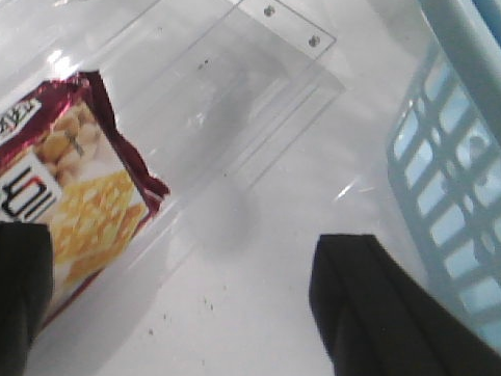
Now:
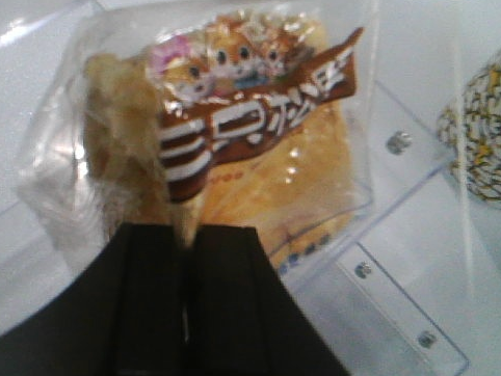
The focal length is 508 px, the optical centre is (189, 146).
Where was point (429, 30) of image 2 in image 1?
out of view
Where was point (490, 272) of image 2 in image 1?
[366, 12]
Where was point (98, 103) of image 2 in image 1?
out of view
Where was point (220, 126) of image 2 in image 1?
out of view
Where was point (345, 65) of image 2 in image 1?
out of view
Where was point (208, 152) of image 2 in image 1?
out of view
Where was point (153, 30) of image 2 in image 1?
out of view
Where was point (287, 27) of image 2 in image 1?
out of view
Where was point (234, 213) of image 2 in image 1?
out of view
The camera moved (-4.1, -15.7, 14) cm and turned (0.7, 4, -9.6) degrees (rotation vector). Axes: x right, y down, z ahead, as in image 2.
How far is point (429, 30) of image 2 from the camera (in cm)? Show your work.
Match in image 1: out of view, so can't triangulate
Depth by eye ≈ 37.2 cm
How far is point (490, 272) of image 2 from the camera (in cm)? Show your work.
Match in image 1: (366, 12)
Lens distortion: small
Without the rotation = (366, 12) rotated by (-0.7, -4, 9.6) degrees = (345, 49)
Parallax in y = 49 − 272 = -223 px
Pixels from centre = 49 − 146 = -97 px
Depth = (focal length × move down − pixels from centre × move ahead) / parallax = (508 × (-15.7) − (-97) × 14) / (-223) = (-7975.6 − (-1358)) / (-223) = -6617.6 / (-223) = 29.7 cm
